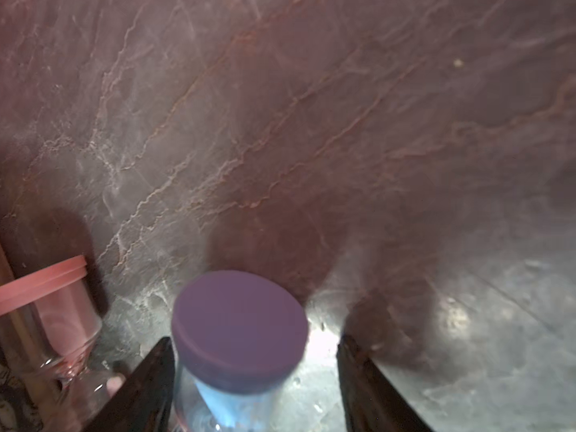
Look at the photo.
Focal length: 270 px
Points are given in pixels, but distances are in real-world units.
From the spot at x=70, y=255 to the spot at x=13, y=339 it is 0.045 m.
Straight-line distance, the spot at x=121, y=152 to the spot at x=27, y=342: 0.089 m.
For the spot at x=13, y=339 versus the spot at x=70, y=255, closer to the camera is the spot at x=13, y=339.
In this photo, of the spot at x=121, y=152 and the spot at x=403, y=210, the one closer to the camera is the spot at x=403, y=210.
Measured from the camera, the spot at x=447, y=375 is 0.098 m away.
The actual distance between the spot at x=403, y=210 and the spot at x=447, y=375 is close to 0.053 m.
